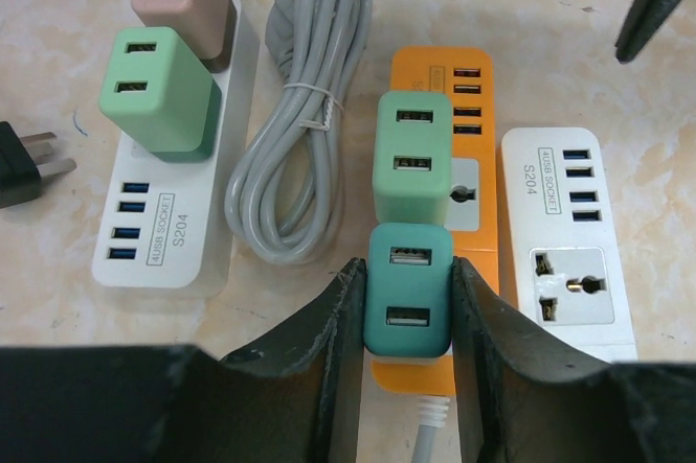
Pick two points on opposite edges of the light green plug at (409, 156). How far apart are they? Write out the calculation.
Real size ≈ 2.5 cm
Edges: (374, 155), (452, 159)
Size in the image = √((452 − 374)² + (159 − 155)²) = 78 px
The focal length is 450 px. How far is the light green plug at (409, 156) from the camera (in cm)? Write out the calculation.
Distance from the camera = focal length × real size / size in the image = 450 × 2.5 / 78 = 14.4 cm
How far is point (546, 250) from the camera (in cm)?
19.9
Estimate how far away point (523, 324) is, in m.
0.091
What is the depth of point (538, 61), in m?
0.267
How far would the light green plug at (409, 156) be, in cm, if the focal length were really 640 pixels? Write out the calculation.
Distance from the camera = focal length × real size / size in the image = 640 × 2.5 / 78 = 20.5 cm
